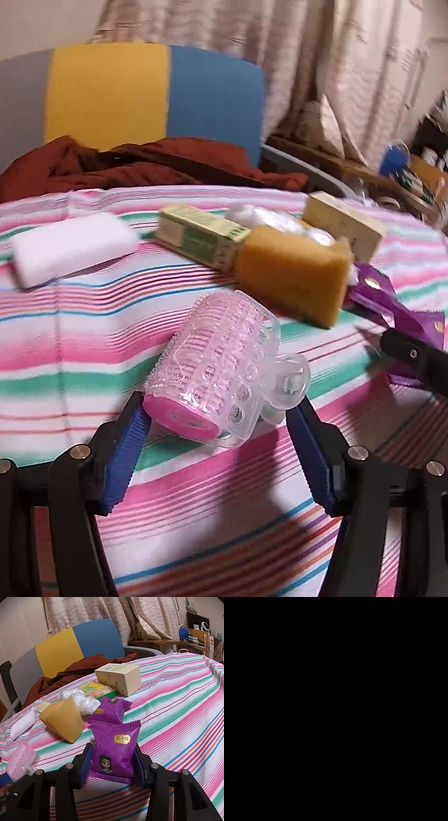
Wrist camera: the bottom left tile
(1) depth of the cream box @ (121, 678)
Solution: ~19.7cm.
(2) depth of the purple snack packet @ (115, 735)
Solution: ~9.9cm.
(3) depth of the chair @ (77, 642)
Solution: ~74.6cm.
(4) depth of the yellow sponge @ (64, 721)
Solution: ~13.7cm.
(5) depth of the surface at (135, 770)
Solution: ~8.6cm.
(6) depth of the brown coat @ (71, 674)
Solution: ~48.0cm.
